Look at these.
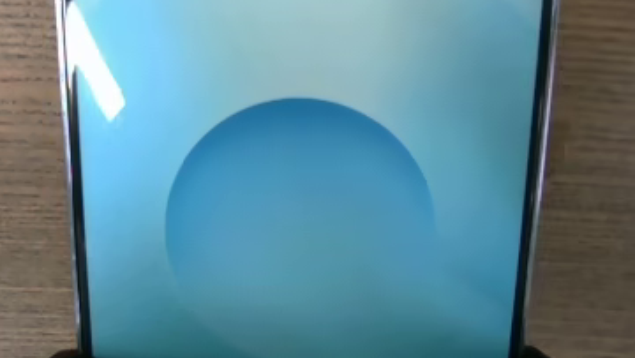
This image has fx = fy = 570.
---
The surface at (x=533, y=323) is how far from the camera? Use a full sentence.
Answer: The camera depth at the surface at (x=533, y=323) is 17.7 cm.
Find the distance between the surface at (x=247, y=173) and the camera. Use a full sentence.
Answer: The camera sees the surface at (x=247, y=173) at a depth of 8.4 cm.
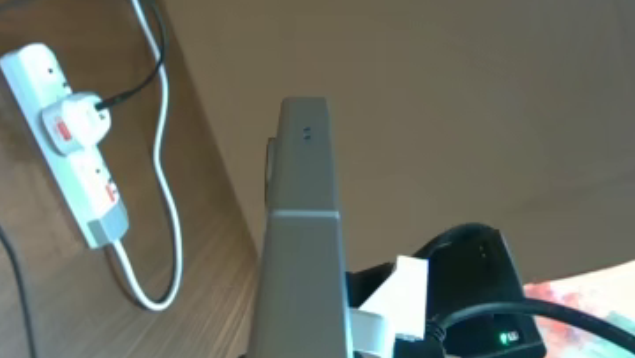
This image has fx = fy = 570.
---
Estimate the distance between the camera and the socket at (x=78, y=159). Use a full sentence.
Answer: As far as I can tell, the socket at (x=78, y=159) is 54.3 cm from the camera.
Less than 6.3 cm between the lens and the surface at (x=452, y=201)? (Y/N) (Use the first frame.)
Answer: N
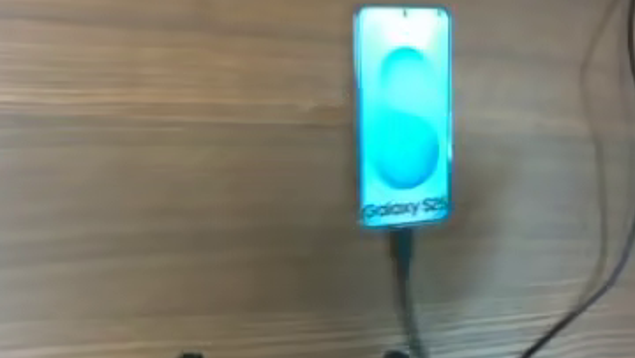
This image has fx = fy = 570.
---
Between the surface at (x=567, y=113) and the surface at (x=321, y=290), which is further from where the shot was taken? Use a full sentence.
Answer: Of the surface at (x=321, y=290) and the surface at (x=567, y=113), the one with the larger depth is the surface at (x=567, y=113).
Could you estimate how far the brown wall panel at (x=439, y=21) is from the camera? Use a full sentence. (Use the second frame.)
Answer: The camera sees the brown wall panel at (x=439, y=21) at a depth of 86.2 cm.
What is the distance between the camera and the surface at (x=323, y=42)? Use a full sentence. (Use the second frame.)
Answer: The distance between the lens and the surface at (x=323, y=42) is 90.1 cm.
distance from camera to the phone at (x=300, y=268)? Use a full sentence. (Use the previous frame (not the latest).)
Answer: The phone at (x=300, y=268) sits 7.9 cm from the camera.
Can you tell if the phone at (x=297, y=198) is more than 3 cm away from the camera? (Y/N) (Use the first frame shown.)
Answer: Y
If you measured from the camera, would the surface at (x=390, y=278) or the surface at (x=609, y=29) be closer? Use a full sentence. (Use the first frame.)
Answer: Looking at the surface at (x=390, y=278) and the surface at (x=609, y=29), the camera sits closer to the surface at (x=390, y=278).
